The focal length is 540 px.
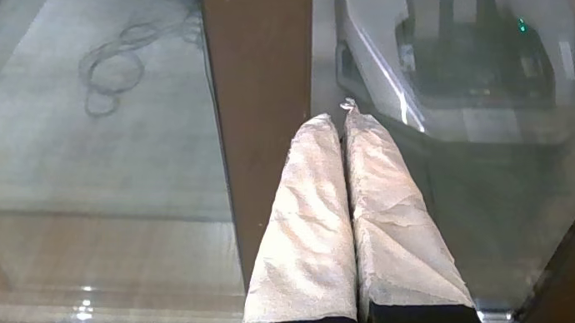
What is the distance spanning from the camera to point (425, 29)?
504mm

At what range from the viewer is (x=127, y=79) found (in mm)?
550

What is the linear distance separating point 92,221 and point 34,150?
0.152 meters

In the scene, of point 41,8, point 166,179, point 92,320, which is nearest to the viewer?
point 41,8

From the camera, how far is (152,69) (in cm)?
54.0

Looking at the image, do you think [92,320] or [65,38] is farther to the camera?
[92,320]

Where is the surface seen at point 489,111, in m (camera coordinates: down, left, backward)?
(-0.055, -0.223, -0.595)

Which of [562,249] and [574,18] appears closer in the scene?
[574,18]

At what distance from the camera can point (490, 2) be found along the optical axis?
1.585 ft

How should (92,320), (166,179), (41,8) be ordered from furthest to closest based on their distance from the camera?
(92,320) > (166,179) > (41,8)

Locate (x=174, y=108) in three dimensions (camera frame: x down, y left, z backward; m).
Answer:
(-0.057, 0.122, -0.586)

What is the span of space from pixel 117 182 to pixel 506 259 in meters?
0.588

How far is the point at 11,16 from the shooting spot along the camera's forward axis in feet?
1.638

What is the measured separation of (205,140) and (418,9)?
0.284 m

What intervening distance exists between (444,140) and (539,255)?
12.80 inches

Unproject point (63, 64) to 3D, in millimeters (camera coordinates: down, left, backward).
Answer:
(-97, 224, -543)

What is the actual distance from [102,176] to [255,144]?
0.259m

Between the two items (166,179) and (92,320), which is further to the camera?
(92,320)

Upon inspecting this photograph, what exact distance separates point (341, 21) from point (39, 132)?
1.218ft

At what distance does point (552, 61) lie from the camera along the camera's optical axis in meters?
0.537

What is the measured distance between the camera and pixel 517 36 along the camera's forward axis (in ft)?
1.684

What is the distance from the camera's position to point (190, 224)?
76.2 cm

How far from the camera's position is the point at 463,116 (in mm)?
600
